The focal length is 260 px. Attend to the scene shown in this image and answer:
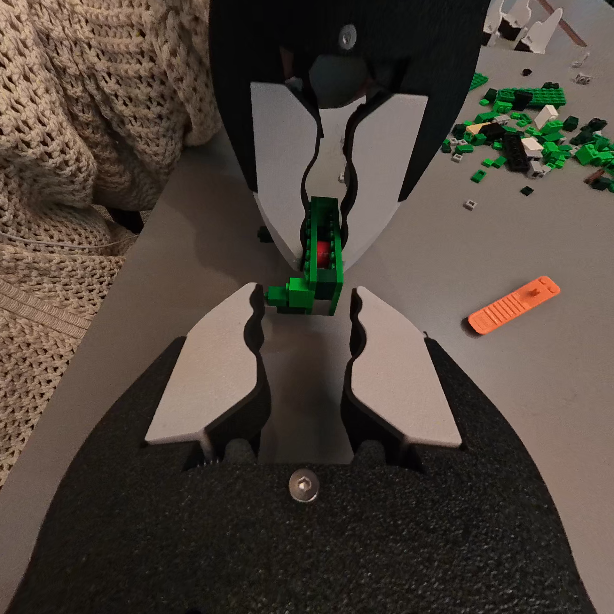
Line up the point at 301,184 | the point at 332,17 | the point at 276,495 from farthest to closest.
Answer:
1. the point at 301,184
2. the point at 332,17
3. the point at 276,495

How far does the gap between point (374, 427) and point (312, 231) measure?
0.104 meters

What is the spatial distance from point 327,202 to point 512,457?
0.140 m

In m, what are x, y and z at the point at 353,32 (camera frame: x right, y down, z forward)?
(0.015, -0.089, 0.084)

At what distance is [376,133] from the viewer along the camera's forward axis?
0.106m

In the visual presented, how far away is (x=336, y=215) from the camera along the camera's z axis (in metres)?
0.149

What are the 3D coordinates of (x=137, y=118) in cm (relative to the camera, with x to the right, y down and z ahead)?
(-14.0, -15.6, 21.3)

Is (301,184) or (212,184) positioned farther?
(212,184)

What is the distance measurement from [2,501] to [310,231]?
20.0cm

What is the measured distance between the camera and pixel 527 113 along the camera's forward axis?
30.7 centimetres

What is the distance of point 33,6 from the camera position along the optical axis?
0.169 m

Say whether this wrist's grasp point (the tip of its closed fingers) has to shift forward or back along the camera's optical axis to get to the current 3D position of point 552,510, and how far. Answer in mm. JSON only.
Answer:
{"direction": "back", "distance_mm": 93}

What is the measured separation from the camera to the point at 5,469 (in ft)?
0.644

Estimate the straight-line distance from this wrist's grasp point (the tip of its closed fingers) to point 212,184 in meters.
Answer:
0.154

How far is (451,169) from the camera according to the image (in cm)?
25.3

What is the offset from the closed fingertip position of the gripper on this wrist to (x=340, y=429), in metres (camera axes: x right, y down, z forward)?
(0.019, 0.078, 0.001)

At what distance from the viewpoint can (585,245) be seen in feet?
0.706

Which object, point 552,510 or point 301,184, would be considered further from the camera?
point 301,184

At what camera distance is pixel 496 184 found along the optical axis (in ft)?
0.805

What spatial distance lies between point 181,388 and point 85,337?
0.134 metres

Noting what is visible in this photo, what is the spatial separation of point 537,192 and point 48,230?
0.432 meters

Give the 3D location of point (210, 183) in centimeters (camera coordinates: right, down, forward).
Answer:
(-8.5, -10.9, 22.8)

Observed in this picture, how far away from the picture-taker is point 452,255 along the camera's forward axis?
0.204 meters

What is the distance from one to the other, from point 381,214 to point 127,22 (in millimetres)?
212

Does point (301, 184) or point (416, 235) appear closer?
point (301, 184)

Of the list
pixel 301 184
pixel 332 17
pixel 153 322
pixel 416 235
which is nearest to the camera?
pixel 332 17

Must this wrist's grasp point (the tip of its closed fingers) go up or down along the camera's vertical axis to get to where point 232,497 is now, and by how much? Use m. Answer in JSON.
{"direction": "down", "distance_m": 0.045}
